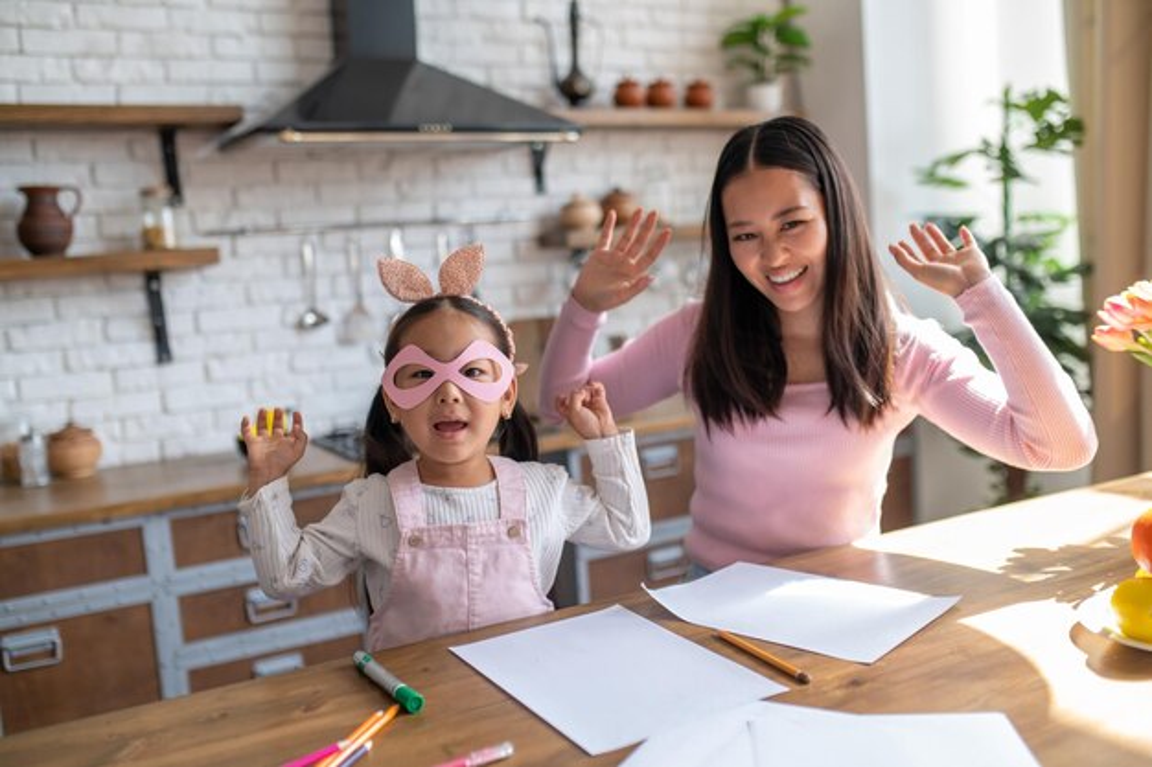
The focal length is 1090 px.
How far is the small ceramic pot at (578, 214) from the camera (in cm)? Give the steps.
Opposite edges: (559, 213), (603, 213)
Physical span ≈ 14.6 cm
Apparent span = 603 - 559 = 44 px
Depth = focal length · physical span / apparent span = 1090 · 14.6 / 44 = 361.7 cm
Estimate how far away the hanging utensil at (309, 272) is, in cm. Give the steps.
Opposite edges: (312, 238), (305, 332)
Physical span ≈ 28.9 cm
Apparent span = √((312 - 305)² + (332 - 238)²) = 94 px
Depth = focal length · physical span / apparent span = 1090 · 28.9 / 94 = 335.1 cm
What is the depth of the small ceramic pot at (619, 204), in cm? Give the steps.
Opposite edges: (604, 193), (632, 215)
Physical span ≈ 12.0 cm
Apparent span = √((632 - 604)² + (215 - 193)²) = 36 px
Depth = focal length · physical span / apparent span = 1090 · 12.0 / 36 = 363.3 cm
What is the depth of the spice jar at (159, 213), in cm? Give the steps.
Opposite edges: (156, 184), (159, 249)
Physical span ≈ 18.1 cm
Apparent span = √((159 - 156)² + (249 - 184)²) = 65 px
Depth = focal length · physical span / apparent span = 1090 · 18.1 / 65 = 303.5 cm
